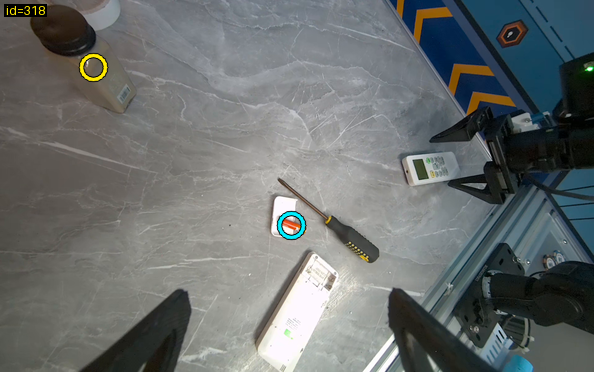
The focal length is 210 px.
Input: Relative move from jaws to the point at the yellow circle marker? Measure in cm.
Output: Left by 20.3 cm, up by 9.1 cm, forward by 18.7 cm.
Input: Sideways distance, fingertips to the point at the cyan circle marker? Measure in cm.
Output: Right by 0.6 cm.
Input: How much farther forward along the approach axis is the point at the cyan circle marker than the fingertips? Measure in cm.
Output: Approximately 18.9 cm.
